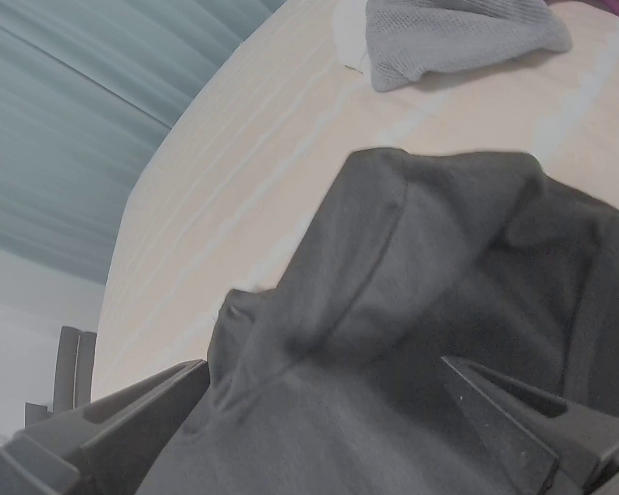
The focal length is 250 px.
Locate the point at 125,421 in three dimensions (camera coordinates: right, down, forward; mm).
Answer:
(-46, 44, 45)

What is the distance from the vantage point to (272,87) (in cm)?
31.3

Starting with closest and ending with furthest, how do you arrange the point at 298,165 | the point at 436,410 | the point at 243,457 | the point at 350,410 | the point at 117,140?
1. the point at 436,410
2. the point at 350,410
3. the point at 243,457
4. the point at 298,165
5. the point at 117,140

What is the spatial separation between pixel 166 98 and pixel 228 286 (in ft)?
4.326

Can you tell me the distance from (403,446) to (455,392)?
35 millimetres

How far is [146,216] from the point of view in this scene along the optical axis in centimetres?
56.1

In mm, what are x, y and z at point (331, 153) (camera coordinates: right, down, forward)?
(16, -70, 178)

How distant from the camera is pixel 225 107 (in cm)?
43.3

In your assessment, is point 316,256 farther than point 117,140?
No

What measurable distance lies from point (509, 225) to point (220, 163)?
1.095ft

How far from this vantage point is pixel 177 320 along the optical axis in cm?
25.0

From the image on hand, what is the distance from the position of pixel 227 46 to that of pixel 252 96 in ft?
3.185

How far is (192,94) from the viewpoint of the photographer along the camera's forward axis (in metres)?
1.065

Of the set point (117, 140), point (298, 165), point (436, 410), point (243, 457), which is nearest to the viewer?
point (436, 410)

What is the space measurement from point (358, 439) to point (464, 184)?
120 millimetres

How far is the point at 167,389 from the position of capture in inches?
2.54

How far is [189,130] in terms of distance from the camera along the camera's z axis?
585 mm

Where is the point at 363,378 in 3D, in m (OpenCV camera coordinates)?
(0.024, 0.061, 0.105)

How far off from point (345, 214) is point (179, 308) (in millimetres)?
231

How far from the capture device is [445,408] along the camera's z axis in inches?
3.14

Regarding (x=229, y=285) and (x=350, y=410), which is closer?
(x=350, y=410)

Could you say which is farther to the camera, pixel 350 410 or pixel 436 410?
pixel 350 410

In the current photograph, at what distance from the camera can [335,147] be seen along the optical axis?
178 millimetres
